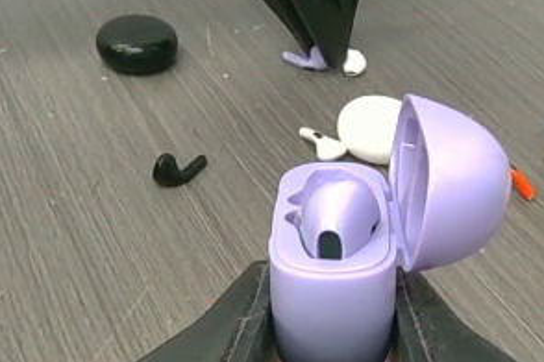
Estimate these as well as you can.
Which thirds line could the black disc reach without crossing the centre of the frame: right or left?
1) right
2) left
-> 2
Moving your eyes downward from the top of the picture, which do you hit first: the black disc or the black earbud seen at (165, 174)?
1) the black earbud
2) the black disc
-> 2
